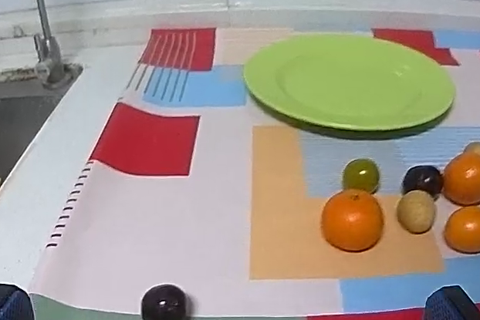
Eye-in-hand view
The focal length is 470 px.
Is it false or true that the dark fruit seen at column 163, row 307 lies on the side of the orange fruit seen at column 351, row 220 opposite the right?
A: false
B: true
B
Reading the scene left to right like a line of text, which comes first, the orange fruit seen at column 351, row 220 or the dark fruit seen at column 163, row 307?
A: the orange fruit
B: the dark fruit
B
